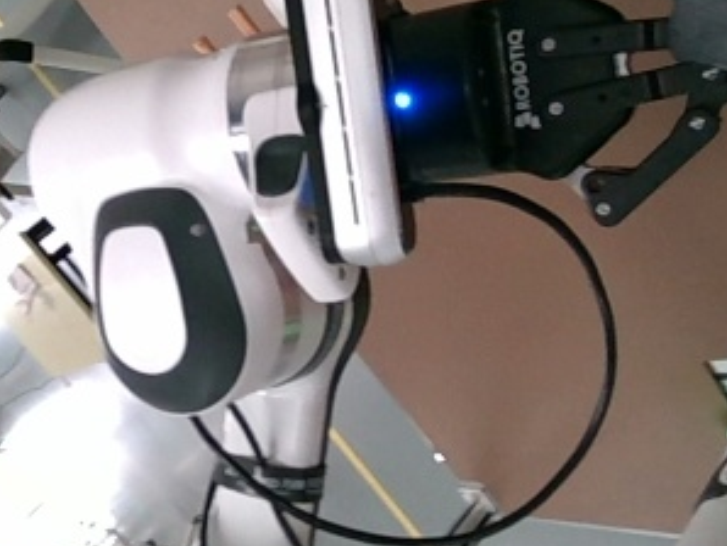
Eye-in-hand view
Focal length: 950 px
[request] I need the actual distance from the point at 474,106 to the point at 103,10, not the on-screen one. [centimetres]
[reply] Straight-line distance, the point at 474,106 to the point at 103,10: 106.7 centimeters.
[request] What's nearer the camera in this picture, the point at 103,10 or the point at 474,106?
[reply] Checking the point at 103,10 against the point at 474,106, the one with less depth is the point at 474,106.
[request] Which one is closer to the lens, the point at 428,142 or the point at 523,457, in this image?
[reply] In the depth comparison of the point at 428,142 and the point at 523,457, the closer one is the point at 428,142.
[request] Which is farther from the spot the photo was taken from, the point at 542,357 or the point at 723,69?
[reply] Comparing the point at 542,357 with the point at 723,69, the object at greater depth is the point at 542,357.
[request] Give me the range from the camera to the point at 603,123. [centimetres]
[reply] The distance between the lens and the point at 603,123 is 38.5 centimeters.
